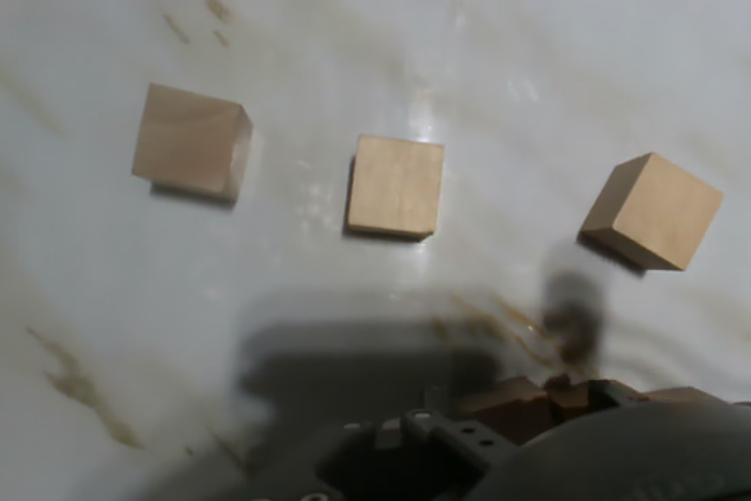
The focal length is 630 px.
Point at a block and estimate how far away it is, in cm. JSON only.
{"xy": [657, 203], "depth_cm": 21.5}
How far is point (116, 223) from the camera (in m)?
0.228
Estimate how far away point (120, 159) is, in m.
0.228
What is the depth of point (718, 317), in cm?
24.8
